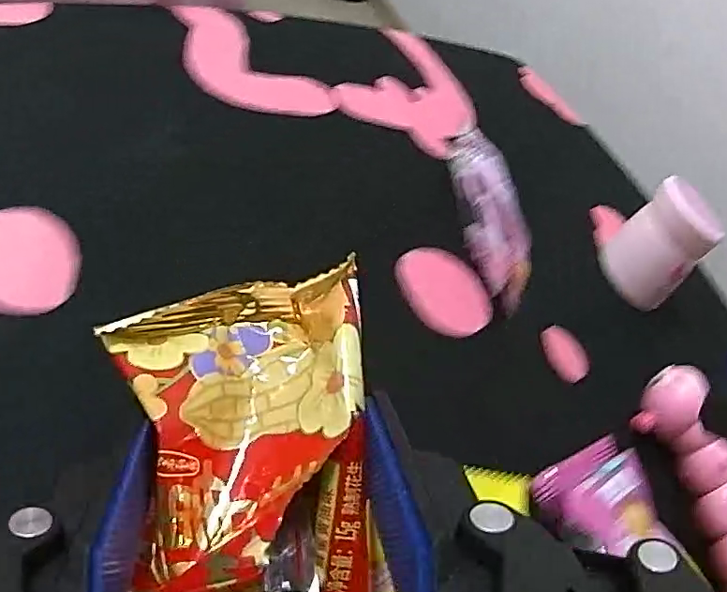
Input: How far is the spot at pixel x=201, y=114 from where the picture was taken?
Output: The distance between the lens and the spot at pixel x=201, y=114 is 244 mm.
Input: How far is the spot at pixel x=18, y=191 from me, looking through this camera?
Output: In camera coordinates, the spot at pixel x=18, y=191 has a depth of 174 mm.
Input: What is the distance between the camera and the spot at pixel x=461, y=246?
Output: In camera coordinates, the spot at pixel x=461, y=246 has a depth of 271 mm.
